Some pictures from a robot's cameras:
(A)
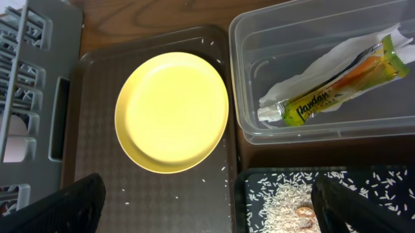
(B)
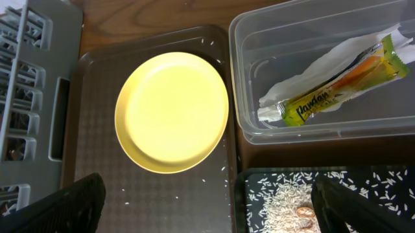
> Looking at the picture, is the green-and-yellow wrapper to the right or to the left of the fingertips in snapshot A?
right
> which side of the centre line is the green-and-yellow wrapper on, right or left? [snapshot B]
right
